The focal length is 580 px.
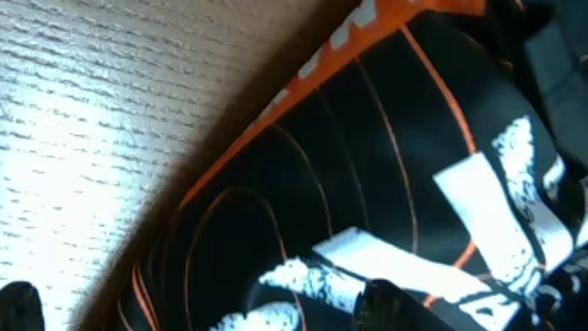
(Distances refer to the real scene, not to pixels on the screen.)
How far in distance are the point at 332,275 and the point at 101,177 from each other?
2.58 inches

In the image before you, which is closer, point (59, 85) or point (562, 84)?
point (59, 85)

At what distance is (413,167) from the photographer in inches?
5.58

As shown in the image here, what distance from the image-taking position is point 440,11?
139 millimetres

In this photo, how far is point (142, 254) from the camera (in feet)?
0.558

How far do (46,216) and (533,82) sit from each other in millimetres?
135

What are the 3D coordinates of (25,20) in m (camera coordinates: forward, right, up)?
(0.121, -0.061, 0.033)

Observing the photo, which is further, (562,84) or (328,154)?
(562,84)

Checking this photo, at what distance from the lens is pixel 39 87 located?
0.132 meters

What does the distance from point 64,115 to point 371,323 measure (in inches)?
3.54

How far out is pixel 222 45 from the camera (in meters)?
0.141

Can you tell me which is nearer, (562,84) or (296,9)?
(296,9)

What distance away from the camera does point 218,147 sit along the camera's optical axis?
159 millimetres

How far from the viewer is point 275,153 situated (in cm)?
14.5

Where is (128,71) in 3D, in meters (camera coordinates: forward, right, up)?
(0.137, -0.041, 0.023)

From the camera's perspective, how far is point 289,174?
0.143m

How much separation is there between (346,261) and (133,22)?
0.252 ft

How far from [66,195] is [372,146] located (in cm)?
8.2

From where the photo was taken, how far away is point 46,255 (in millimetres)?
162

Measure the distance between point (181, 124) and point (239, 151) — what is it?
0.017m

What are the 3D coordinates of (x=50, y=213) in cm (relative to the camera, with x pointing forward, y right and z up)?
(15.4, -6.8, -1.4)
